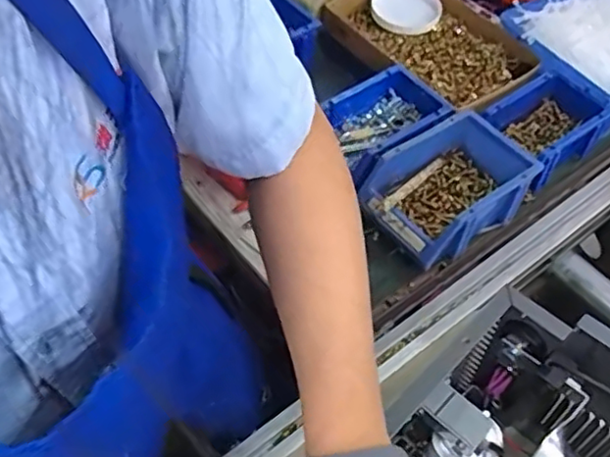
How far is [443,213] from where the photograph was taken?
74.6cm

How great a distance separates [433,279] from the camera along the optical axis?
2.333 feet

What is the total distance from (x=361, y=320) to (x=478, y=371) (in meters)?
0.263

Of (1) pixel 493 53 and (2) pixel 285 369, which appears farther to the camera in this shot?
(1) pixel 493 53

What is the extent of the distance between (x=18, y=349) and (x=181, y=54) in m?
0.148

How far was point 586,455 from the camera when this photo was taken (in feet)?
1.946

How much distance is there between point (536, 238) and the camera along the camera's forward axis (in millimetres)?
806

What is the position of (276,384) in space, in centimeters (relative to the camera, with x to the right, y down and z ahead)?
(-3.4, 18.5, 73.9)

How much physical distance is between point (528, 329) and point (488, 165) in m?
0.304

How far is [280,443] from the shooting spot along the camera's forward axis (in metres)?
0.620

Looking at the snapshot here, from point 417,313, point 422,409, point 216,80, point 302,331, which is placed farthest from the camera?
point 417,313

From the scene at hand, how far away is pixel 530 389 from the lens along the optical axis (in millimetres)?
613

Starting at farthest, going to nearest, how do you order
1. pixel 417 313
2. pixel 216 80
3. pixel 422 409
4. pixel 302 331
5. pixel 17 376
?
pixel 417 313 > pixel 422 409 > pixel 302 331 > pixel 216 80 > pixel 17 376

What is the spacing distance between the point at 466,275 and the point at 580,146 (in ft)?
0.771

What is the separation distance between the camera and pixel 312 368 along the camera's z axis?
1.153ft

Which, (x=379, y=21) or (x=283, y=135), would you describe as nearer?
(x=283, y=135)

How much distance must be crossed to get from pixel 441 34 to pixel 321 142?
59.3 cm

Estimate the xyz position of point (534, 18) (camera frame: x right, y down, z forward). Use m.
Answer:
(0.320, -0.291, 0.889)

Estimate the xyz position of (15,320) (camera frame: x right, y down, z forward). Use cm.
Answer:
(-11.1, 3.6, 24.9)

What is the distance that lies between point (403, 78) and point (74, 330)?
24.33 inches

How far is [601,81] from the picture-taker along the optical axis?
0.805 metres

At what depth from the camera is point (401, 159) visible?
2.497ft

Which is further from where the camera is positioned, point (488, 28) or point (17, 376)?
point (488, 28)
